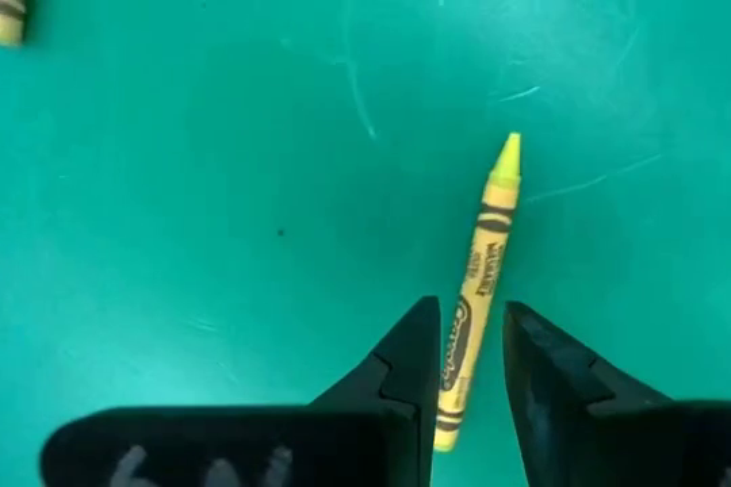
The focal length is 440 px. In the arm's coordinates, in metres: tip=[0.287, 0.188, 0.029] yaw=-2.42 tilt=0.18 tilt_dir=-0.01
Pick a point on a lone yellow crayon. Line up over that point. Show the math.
Lone yellow crayon: pixel (479, 272)
Going straight down, the gripper lands at: (466, 308)
Gap right in the picture ≈ 0.003 m
Gap up in the picture ≈ 0.011 m
Picture right, in the arm's axes = (cos(yaw), sin(yaw)) = (cos(-2.42), sin(-2.42)) = (-0.751, -0.661)
Picture up, in the arm's axes = (-sin(yaw), cos(yaw)) = (0.661, -0.751)
Move = gap right * picture right + gap up * picture up = 0.003 * (-0.751, -0.661) + 0.011 * (0.661, -0.751) = (0.005, -0.010) m
Goal = tip + move = (0.287, 0.188) + (0.005, -0.010) = (0.292, 0.178) m
Distance to move = sqrt(0.005^2 + (-0.010)^2) = 0.011 m
Lined up before moving (within 0.02 m)? 0.011 < 0.02, so yes
